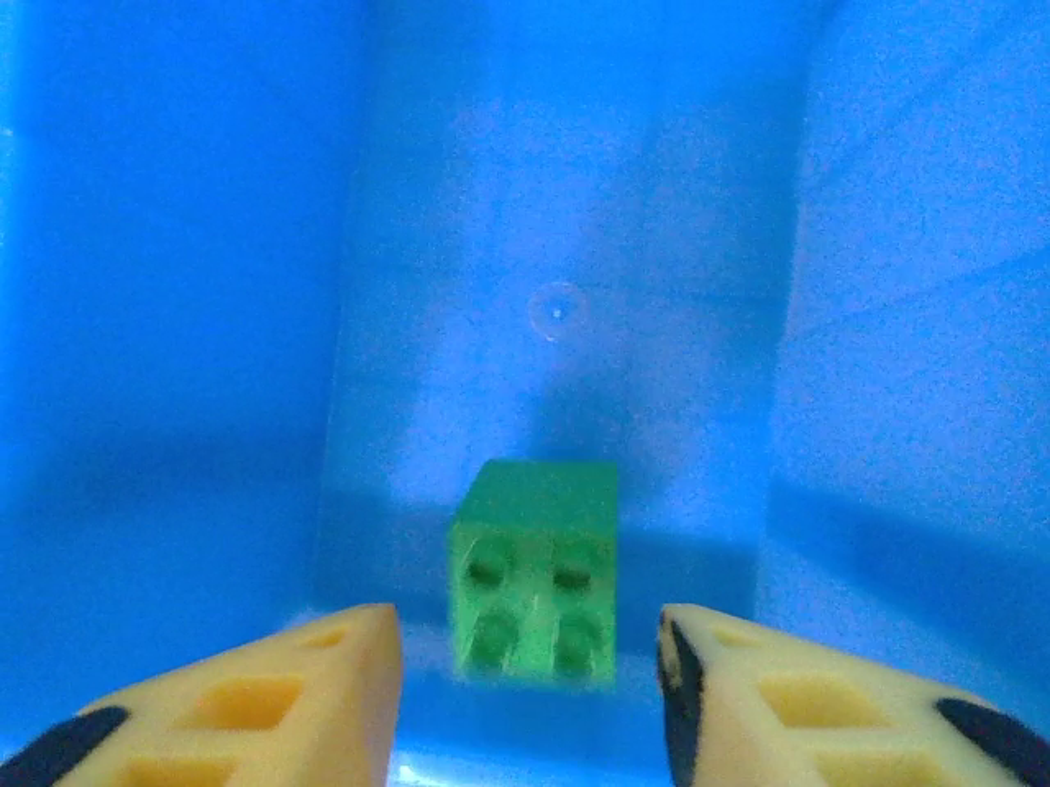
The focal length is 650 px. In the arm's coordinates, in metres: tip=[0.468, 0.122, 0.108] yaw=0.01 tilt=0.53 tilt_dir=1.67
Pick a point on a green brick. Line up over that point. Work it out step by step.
Green brick: at (534, 566)
Where the gripper would land: (532, 608)
Gap right in the picture: about 0.000 m
Gap up in the picture: about 0.007 m
Picture right, in the arm's axes = (cos(yaw), sin(yaw)) = (cos(0.01), sin(0.01)) = (1.000, 0.010)
Picture up, in the arm's axes = (-sin(yaw), cos(yaw)) = (-0.010, 1.000)
Move = gap right * picture right + gap up * picture up = 0.000 * (1.000, 0.010) + 0.007 * (-0.010, 1.000) = (0.000, 0.007) m
Goal = tip + move = (0.468, 0.122) + (0.000, 0.007) = (0.468, 0.129) m
Distance to move = sqrt(0.000^2 + 0.007^2) = 0.007 m
Lined up before the move (within 0.02 m)? 0.007 < 0.02, so yes
